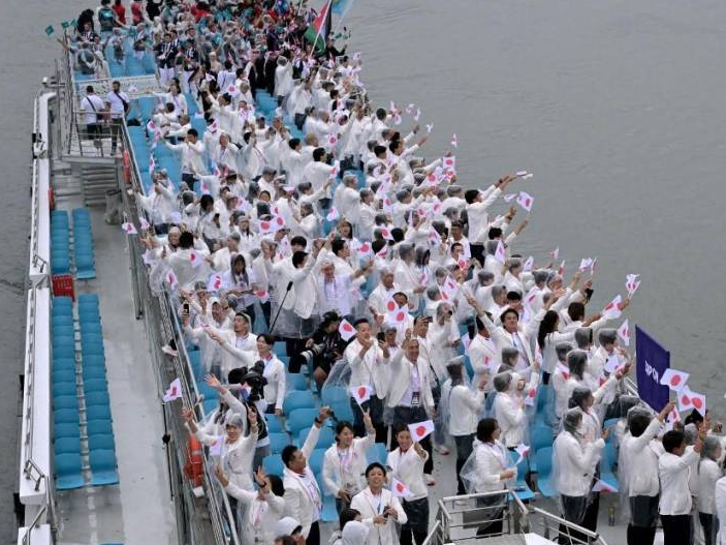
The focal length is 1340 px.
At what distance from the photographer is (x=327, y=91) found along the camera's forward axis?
2200 centimetres

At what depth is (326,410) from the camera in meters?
10.0

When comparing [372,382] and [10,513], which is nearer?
[372,382]

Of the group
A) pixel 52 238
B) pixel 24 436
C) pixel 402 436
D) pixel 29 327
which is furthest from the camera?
pixel 52 238

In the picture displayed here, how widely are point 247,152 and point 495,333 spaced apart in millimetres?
8167

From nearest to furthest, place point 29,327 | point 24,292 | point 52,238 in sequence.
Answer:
1. point 29,327
2. point 52,238
3. point 24,292

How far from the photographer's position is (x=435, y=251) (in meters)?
14.9

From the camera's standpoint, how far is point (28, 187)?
28386mm

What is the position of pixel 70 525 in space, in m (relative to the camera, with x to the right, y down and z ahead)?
(-2.86, 2.47, 13.16)

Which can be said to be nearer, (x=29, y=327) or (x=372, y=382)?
(x=372, y=382)

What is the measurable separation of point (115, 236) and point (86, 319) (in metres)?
4.37

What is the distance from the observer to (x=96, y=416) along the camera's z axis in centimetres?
1416

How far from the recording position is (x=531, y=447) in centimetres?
1189

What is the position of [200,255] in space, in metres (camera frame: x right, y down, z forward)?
(-1.73, -0.18, 14.35)

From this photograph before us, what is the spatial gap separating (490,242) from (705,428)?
16.0ft

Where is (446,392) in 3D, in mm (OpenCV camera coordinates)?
(732, 1049, 11692)

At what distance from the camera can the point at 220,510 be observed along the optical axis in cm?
1096

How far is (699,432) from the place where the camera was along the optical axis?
1031 cm

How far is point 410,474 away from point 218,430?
1.66 meters

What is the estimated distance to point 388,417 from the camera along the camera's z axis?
12.0 meters

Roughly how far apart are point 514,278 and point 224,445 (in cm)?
455

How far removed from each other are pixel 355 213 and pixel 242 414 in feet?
20.5
